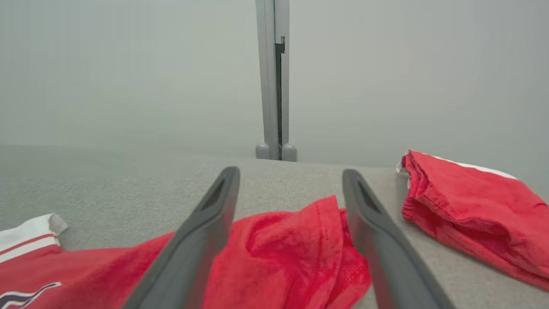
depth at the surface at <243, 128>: 67.5 centimeters
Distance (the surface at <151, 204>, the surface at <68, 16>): 61.1 centimeters
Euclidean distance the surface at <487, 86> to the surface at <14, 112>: 126.9 centimeters
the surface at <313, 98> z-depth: 60.9 centimeters
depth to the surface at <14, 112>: 82.4 centimeters
